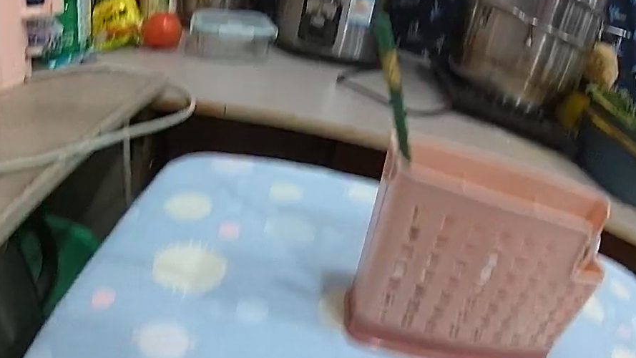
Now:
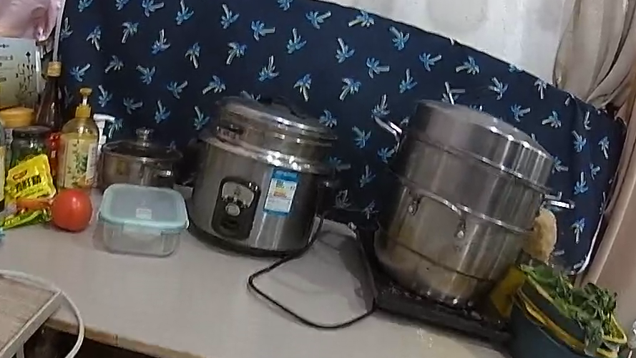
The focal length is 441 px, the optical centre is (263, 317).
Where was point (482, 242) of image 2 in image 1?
[549, 54]
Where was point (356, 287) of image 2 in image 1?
[435, 93]
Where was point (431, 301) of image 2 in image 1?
[506, 107]
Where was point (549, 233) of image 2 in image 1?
[610, 65]
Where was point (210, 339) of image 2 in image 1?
[311, 109]
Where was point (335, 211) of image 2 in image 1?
[408, 42]
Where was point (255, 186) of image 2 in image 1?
[336, 1]
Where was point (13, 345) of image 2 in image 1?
[131, 105]
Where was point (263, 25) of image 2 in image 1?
out of view
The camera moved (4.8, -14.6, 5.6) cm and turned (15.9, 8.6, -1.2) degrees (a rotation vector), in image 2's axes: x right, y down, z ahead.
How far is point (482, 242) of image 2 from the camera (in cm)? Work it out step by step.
Same point in image 1: (549, 54)
Lens distortion: too large to triangulate
Depth ~ 63.1 cm
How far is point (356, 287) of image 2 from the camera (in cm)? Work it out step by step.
Same point in image 1: (435, 93)
Lens distortion: too large to triangulate
Depth ~ 79.3 cm
